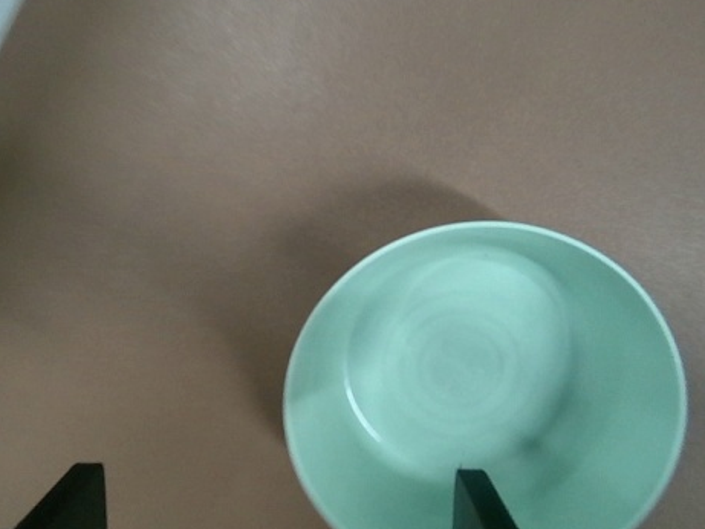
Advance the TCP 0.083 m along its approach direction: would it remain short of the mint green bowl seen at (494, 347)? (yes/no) No
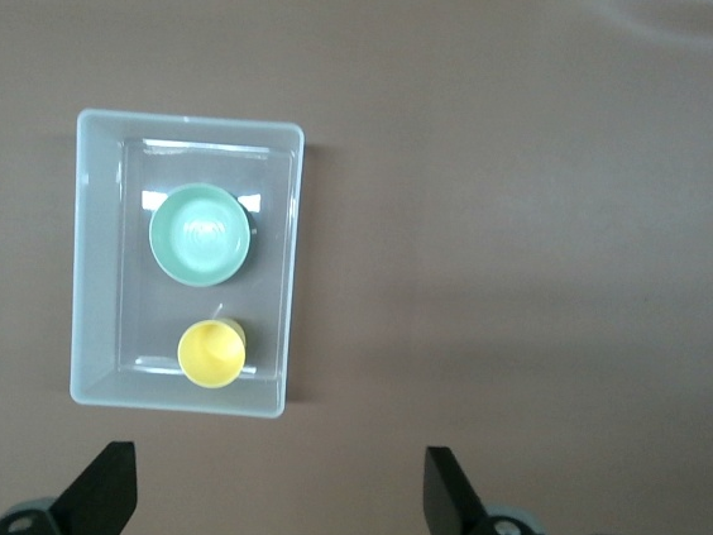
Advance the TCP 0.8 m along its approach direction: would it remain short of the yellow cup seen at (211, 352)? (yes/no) No
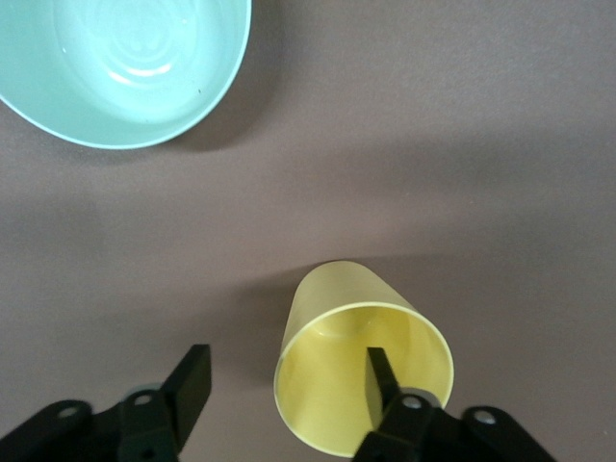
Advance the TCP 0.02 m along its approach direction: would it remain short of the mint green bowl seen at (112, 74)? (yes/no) Yes
